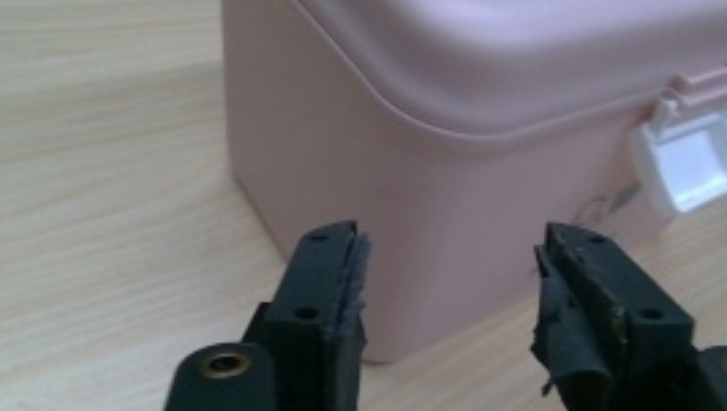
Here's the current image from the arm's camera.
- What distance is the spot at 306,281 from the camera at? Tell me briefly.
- In camera coordinates, the spot at 306,281 has a depth of 8.5 cm.
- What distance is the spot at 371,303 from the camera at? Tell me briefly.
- In camera coordinates, the spot at 371,303 has a depth of 21.3 cm.
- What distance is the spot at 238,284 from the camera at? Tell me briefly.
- In camera coordinates, the spot at 238,284 has a depth of 26.0 cm.
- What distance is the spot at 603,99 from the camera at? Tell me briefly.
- In camera coordinates, the spot at 603,99 has a depth of 16.9 cm.
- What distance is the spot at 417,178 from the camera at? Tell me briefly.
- In camera coordinates, the spot at 417,178 has a depth of 16.6 cm.
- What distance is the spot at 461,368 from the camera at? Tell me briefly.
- In camera coordinates, the spot at 461,368 has a depth of 24.5 cm.
